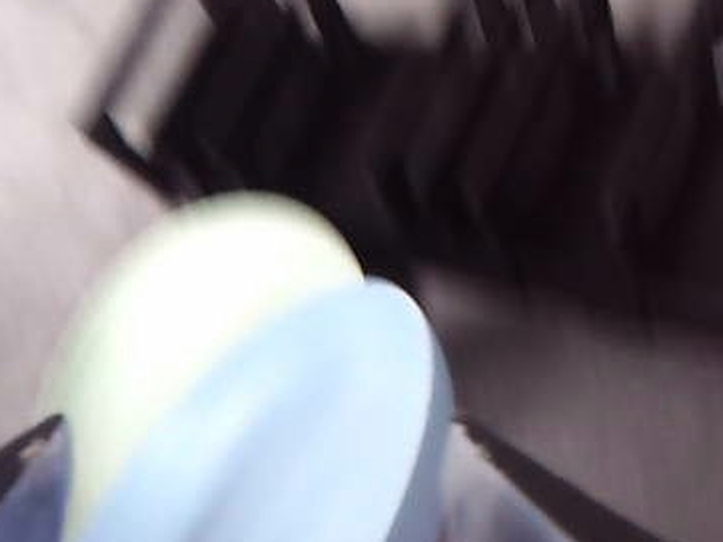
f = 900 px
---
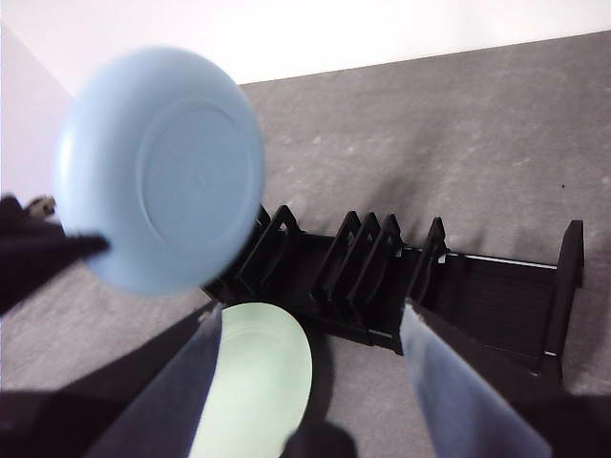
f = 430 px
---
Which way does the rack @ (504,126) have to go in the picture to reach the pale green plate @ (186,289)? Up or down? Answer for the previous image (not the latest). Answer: Down
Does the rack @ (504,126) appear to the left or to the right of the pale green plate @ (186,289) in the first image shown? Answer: Right
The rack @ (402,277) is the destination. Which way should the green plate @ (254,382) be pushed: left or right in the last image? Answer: Right
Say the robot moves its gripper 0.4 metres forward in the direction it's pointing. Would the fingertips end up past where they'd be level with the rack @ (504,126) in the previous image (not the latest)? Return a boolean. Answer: True
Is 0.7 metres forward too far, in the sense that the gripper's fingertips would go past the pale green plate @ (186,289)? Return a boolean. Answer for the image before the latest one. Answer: True
